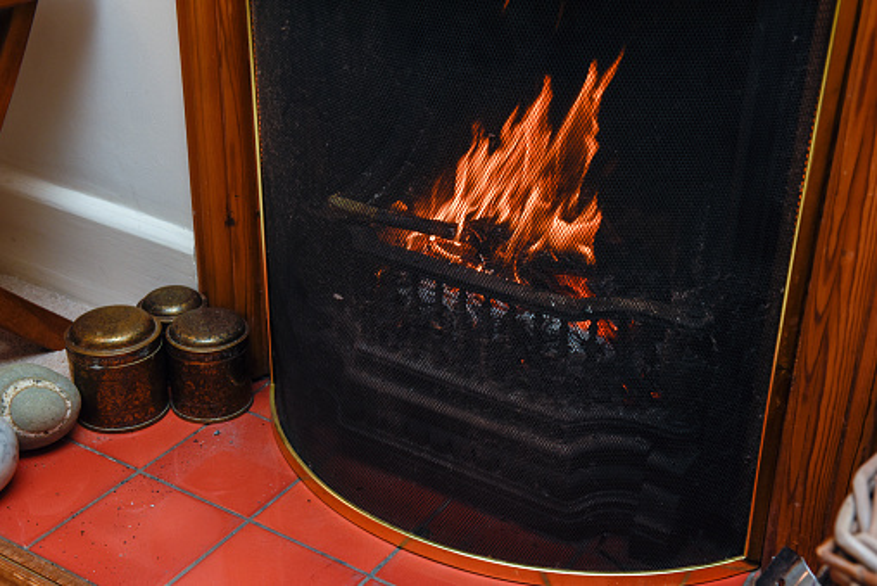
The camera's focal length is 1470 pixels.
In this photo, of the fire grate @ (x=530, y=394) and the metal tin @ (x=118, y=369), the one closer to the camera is the fire grate.
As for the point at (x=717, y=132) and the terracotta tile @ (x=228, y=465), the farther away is the terracotta tile @ (x=228, y=465).
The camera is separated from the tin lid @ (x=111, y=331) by 1.82 m.
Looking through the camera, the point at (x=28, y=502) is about 1.74 m away.
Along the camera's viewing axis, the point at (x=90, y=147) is 2.05 m out.
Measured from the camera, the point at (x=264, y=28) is 1.62 m away.
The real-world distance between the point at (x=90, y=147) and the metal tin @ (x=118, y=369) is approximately 0.39 m.
